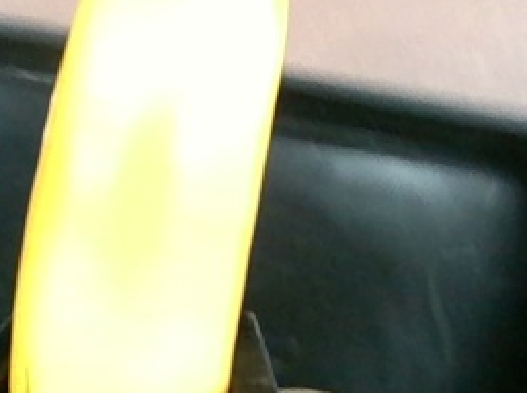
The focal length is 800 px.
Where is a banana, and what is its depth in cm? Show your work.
Location: (152, 197)
Edge pixels: (30, 194), (254, 220)
Apparent size = sqrt((254 - 30)^2 + (220 - 194)^2) = 226 px
True size ≈ 3.4 cm
Depth = focal length * true size / apparent size = 800 * 3.4 / 226 = 12.0 cm
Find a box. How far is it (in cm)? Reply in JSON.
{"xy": [480, 277], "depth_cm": 30.3}
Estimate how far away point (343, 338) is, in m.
0.299
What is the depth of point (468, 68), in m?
0.308
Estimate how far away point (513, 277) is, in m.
0.304
